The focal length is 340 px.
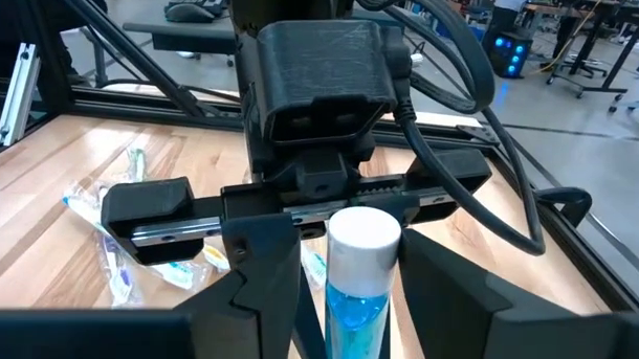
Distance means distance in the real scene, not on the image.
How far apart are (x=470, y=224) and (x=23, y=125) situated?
0.63 meters

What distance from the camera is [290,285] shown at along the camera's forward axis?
84mm

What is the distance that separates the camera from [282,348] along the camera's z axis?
0.256 feet

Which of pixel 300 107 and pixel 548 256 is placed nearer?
pixel 300 107

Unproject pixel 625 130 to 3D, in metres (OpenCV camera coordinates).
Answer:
(2.853, -0.458, 3.163)

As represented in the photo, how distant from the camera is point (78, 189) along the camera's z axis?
36.5 centimetres

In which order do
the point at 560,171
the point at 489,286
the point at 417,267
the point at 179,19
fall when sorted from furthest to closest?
1. the point at 560,171
2. the point at 179,19
3. the point at 417,267
4. the point at 489,286

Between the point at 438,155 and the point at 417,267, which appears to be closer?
the point at 417,267

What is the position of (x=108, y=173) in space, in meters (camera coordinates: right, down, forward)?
(-0.271, -0.008, 0.433)

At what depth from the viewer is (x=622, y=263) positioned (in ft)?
5.47

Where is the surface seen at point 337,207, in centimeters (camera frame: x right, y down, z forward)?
(0.9, 1.4, 16.9)

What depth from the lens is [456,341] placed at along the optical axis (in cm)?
7.0

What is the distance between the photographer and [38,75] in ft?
1.67

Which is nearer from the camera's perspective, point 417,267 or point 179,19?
point 417,267

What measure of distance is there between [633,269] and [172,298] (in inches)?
84.45

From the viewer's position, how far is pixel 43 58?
0.50 metres

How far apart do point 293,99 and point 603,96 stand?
5228 millimetres

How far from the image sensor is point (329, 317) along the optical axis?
114 millimetres

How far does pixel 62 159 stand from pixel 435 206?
1.566 feet

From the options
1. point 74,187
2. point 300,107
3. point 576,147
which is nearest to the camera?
point 300,107

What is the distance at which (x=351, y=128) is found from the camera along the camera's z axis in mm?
144

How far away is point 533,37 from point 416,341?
5.23 meters

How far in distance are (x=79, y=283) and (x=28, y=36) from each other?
1.325 feet
